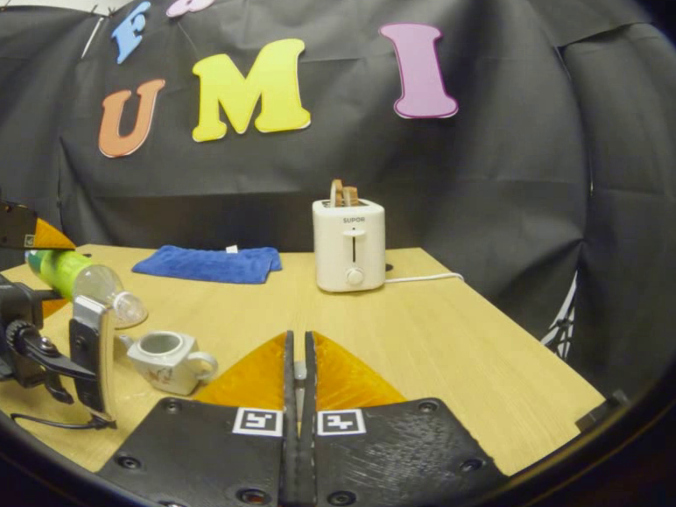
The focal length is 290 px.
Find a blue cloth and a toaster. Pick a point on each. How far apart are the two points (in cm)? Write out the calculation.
Blue cloth: pixel (207, 264), depth ≈ 65.4 cm
Toaster: pixel (349, 243), depth ≈ 46.8 cm
Gap across the image ≈ 30.4 cm
Depth gap = 65.4 − 46.8 = 18.6 cm
Total distance = √(gap across the image² + depth gap²) = √(30.4² + 18.6²) = 35.6 cm
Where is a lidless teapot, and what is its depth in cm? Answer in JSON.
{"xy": [170, 360], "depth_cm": 20.4}
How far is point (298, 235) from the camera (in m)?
0.761
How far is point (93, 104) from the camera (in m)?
0.905
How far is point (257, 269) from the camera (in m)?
0.629
